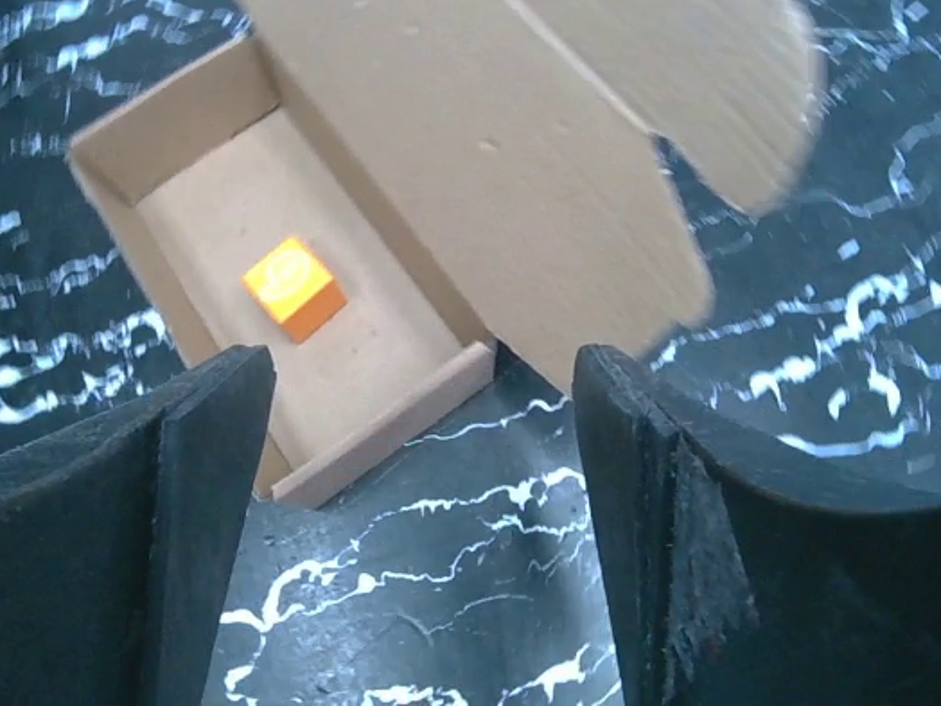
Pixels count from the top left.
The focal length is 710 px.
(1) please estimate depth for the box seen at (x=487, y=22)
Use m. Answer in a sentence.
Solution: Along the camera's viewing axis, the box seen at (x=487, y=22) is 0.231 meters out.
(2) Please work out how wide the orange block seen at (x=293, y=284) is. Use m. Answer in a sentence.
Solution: The estimated width of the orange block seen at (x=293, y=284) is 0.037 meters.
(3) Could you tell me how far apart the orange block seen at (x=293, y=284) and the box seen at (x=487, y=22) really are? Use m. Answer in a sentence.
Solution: The orange block seen at (x=293, y=284) and the box seen at (x=487, y=22) sit about 0.128 meters from each other.
